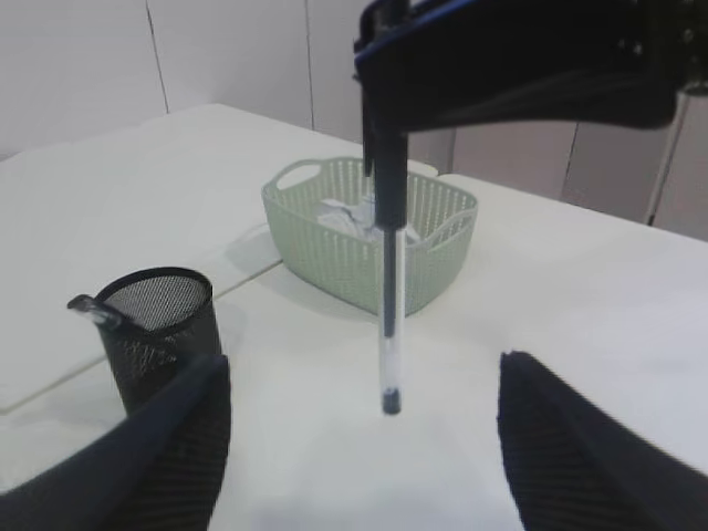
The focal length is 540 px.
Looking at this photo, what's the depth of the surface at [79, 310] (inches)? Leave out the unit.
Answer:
13.7
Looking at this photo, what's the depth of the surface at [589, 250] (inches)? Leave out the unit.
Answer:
25.4
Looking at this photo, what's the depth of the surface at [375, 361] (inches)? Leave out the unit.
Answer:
19.0
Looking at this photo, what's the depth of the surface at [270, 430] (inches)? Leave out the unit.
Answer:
16.4
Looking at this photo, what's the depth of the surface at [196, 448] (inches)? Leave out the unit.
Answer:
3.8
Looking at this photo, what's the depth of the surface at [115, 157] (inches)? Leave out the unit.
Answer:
35.8
